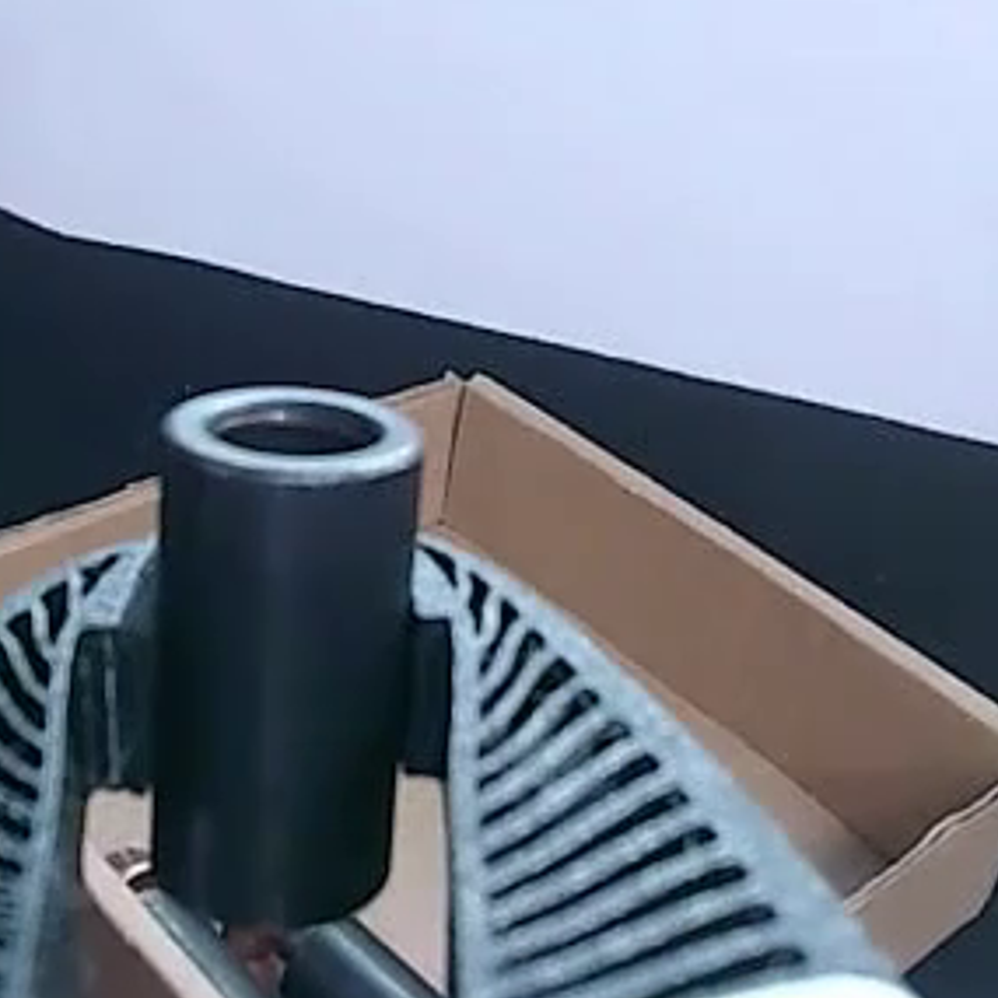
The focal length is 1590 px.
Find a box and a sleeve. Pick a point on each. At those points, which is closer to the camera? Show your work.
Box: at (761, 667), depth: about 33.5 cm
Sleeve: at (281, 667), depth: about 11.8 cm
Comparison: 11.8 < 33.5
Closer: sleeve
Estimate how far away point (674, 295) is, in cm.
48.0
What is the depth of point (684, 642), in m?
0.35
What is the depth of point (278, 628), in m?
0.12
